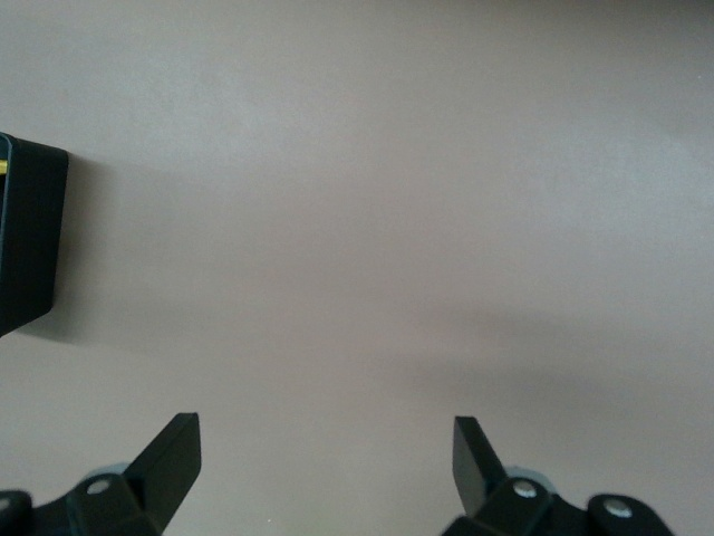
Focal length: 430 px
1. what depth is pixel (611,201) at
It's about 21.4 inches away.
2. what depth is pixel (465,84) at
It's about 20.6 inches away.
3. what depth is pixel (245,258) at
It's about 22.4 inches away.
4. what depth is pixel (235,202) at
It's about 21.9 inches away.
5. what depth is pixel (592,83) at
It's about 20.5 inches away.
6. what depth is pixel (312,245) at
It's about 22.1 inches away.
